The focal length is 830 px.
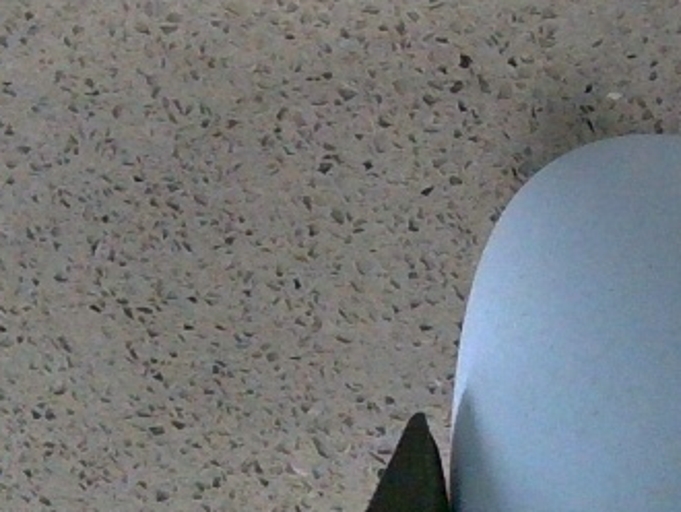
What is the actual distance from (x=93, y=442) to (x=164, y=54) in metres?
0.091

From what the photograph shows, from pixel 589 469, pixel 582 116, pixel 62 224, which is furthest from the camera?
pixel 62 224

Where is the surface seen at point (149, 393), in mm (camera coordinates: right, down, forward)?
(-44, 32, 190)

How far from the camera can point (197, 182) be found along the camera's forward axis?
0.603 feet

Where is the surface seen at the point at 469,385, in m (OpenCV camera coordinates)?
(0.016, 0.016, 0.102)

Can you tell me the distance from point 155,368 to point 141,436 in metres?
0.017

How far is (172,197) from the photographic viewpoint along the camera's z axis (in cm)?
18.5

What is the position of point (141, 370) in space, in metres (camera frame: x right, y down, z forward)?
(-0.046, 0.026, 0.190)

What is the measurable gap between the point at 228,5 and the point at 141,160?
39 mm

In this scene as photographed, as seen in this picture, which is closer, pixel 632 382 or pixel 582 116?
pixel 632 382

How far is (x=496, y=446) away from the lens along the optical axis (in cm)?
8.2

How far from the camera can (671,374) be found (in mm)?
70

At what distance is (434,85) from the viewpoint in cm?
17.3

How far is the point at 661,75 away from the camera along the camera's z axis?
0.165 meters

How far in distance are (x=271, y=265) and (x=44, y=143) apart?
5.9 cm

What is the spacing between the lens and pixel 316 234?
180 mm

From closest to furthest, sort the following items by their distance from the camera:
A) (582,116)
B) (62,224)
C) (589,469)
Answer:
1. (589,469)
2. (582,116)
3. (62,224)

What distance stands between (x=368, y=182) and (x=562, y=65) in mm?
47

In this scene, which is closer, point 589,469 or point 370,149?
point 589,469

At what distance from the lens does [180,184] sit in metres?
0.185

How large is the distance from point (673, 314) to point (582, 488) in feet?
0.068

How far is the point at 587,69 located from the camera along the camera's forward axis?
0.167m

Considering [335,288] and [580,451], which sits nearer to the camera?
[580,451]
